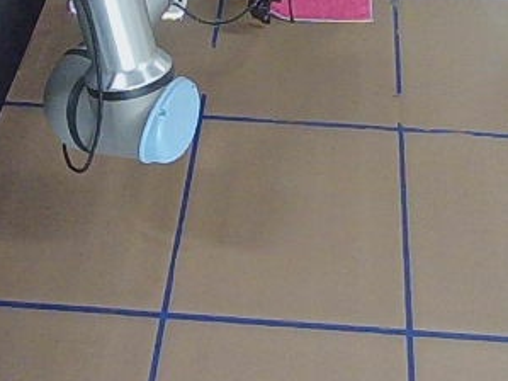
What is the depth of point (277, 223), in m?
1.12
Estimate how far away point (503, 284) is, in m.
1.06
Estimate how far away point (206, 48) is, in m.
1.36
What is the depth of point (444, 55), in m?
1.36
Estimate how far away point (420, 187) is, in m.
1.16
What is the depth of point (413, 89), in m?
1.30
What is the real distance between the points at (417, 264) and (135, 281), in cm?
48.1
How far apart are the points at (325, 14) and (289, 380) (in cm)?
79.9
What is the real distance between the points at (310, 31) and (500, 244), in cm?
60.8
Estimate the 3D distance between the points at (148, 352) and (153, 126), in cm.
40.9
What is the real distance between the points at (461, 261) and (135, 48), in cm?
66.3
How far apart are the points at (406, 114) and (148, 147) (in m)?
0.62
